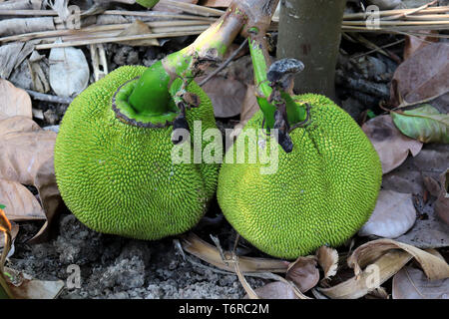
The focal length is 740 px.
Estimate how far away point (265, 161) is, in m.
0.959
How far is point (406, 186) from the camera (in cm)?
116.8
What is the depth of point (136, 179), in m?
1.000
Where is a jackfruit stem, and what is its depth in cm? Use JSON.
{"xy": [185, 65], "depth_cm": 96.2}
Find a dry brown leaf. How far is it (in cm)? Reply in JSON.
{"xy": [227, 264], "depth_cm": 107.9}
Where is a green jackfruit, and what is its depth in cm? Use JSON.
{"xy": [129, 167], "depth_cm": 99.6}
